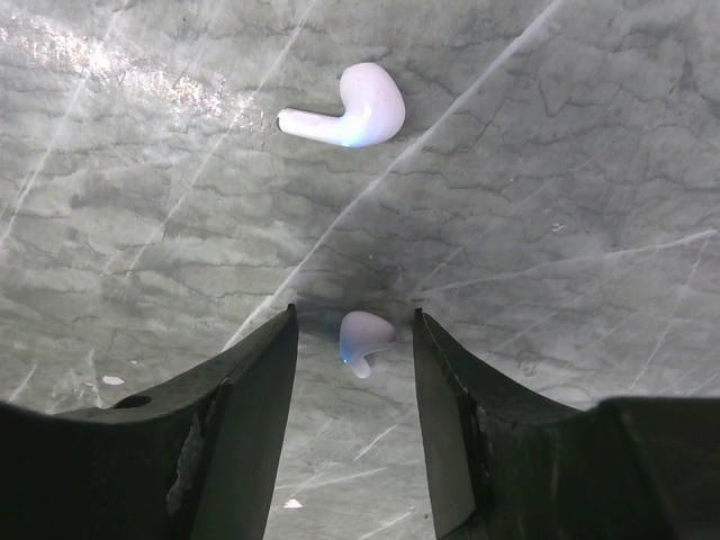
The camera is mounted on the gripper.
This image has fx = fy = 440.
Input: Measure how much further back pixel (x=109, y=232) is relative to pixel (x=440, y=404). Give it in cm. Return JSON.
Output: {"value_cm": 4.4}
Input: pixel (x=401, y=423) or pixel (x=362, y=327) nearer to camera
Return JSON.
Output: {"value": "pixel (x=362, y=327)"}
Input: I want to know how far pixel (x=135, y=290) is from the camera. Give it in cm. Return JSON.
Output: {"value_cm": 14.8}
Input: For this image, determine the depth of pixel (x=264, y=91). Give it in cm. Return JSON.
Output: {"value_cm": 11.2}
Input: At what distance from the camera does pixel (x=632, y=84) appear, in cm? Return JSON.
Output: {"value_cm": 10.9}
